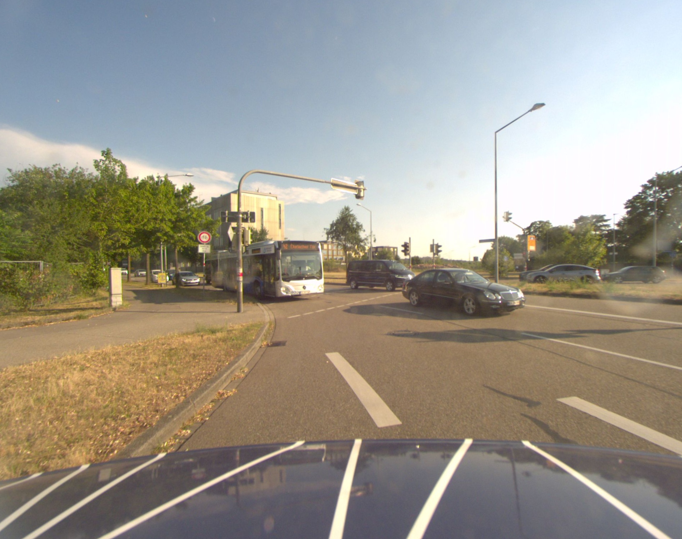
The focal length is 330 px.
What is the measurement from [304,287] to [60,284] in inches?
467

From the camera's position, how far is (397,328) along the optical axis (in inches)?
355

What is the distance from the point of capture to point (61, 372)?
550 cm

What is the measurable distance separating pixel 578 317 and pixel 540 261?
1334 inches

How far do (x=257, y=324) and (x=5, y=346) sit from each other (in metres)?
5.31

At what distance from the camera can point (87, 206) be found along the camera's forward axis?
18.4 metres

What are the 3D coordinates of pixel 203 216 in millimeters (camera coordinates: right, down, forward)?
(-9882, -3854, 24539)

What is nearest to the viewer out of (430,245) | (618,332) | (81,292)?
(618,332)

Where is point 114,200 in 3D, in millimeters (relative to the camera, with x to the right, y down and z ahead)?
(-12846, -3904, 19577)

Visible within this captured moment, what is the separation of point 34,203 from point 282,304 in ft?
47.9

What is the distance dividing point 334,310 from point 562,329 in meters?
7.74

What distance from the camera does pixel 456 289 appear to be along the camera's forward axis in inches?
422

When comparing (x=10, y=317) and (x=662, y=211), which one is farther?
(x=662, y=211)

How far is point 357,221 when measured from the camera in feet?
160

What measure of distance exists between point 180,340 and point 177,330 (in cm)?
139

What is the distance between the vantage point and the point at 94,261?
2022cm

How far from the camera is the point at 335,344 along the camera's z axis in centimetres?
722

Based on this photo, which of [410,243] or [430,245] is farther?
[430,245]

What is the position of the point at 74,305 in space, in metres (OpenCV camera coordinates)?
(-12.08, 1.66, 15.62)

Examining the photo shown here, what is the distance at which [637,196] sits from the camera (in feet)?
206

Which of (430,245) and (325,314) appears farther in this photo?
(430,245)

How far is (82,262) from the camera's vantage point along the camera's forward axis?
69.6 ft

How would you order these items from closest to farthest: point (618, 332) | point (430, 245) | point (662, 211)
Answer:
point (618, 332), point (430, 245), point (662, 211)
